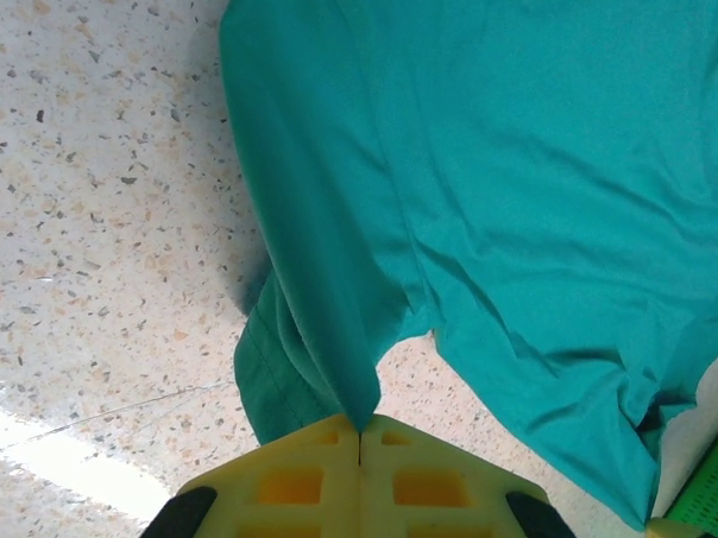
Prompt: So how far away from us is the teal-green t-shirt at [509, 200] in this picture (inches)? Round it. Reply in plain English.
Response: The distance between the lens and the teal-green t-shirt at [509, 200] is 10 inches.

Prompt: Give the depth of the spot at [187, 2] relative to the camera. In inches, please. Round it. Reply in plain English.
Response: The spot at [187, 2] has a depth from the camera of 6 inches.

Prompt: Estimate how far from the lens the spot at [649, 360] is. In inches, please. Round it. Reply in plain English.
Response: The distance between the lens and the spot at [649, 360] is 14 inches.

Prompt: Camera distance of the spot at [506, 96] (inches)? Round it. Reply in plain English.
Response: The distance between the lens and the spot at [506, 96] is 9 inches.

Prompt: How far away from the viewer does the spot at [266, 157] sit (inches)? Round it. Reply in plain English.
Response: The camera is separated from the spot at [266, 157] by 6 inches.

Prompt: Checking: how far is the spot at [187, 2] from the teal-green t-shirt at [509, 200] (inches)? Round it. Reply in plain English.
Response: The actual distance between the spot at [187, 2] and the teal-green t-shirt at [509, 200] is close to 7 inches.

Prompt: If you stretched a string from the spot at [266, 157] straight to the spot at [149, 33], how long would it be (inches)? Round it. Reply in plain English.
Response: The actual distance between the spot at [266, 157] and the spot at [149, 33] is close to 2 inches.

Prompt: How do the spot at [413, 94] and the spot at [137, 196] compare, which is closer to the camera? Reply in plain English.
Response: Of the spot at [413, 94] and the spot at [137, 196], the camera is closer to the spot at [137, 196].

